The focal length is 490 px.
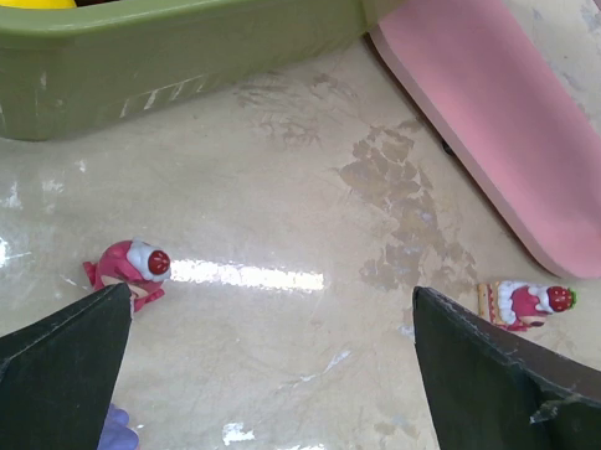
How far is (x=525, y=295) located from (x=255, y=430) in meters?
0.246

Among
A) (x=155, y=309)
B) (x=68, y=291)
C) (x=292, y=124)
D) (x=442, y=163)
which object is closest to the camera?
(x=68, y=291)

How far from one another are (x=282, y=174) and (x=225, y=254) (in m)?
0.080

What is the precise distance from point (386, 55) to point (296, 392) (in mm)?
293

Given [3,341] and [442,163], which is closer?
[3,341]

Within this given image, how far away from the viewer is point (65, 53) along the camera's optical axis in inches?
7.19

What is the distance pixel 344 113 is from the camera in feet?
1.371

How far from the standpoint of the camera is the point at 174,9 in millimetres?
179

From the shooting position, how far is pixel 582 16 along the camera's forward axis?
24.72 inches

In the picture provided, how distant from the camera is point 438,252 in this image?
0.432 metres

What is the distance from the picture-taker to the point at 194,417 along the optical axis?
31.2 centimetres

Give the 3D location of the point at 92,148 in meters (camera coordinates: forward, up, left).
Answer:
(0.317, 0.051, 0.138)

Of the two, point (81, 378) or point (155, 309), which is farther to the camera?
point (155, 309)

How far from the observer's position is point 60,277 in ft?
0.962

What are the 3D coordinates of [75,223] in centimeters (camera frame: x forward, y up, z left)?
(30.3, 0.1, 14.2)

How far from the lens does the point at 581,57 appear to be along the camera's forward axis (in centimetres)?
60.6

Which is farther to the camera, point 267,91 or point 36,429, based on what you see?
point 267,91

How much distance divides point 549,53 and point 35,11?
0.585 metres

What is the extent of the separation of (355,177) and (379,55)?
130 mm

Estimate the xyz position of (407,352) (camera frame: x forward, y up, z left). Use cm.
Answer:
(39.5, -10.4, -8.7)

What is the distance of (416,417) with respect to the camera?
0.386 m

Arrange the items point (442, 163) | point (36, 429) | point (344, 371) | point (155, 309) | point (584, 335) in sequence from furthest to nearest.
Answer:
1. point (584, 335)
2. point (442, 163)
3. point (344, 371)
4. point (155, 309)
5. point (36, 429)

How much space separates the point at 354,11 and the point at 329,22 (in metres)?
0.018
